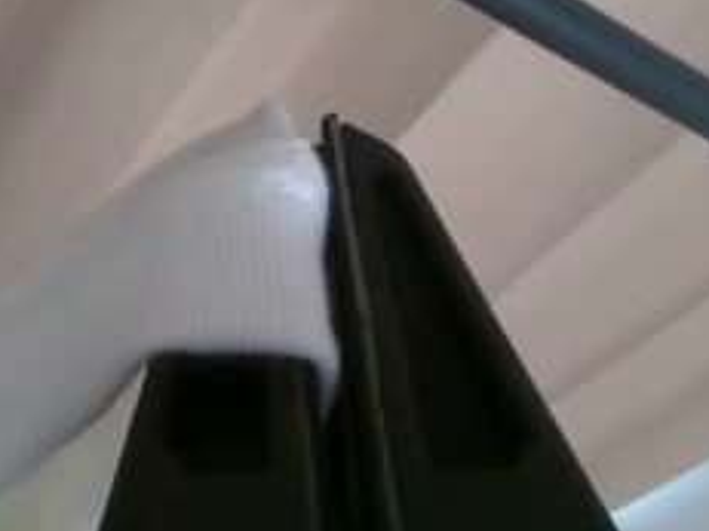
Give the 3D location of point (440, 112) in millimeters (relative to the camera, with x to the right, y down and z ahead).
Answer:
(53, -99, 640)

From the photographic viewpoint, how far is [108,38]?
1.946 ft

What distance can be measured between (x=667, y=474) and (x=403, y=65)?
0.499 metres

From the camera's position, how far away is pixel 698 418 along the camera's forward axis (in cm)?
86.7

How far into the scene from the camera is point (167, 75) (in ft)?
2.026

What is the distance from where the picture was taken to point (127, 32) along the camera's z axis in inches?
23.20

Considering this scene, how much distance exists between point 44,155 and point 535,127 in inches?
13.19

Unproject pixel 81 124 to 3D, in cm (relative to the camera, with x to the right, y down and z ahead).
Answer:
(-18.6, -9.6, 64.8)

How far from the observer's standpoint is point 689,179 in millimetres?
696

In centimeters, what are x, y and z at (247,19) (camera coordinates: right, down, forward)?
(-6.6, -15.0, 58.8)

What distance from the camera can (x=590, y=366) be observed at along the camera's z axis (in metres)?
0.839

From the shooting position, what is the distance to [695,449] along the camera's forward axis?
0.899 m

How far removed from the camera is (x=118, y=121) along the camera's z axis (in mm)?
646

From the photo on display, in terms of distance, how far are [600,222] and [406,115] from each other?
0.178 metres

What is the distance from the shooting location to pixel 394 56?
0.613m
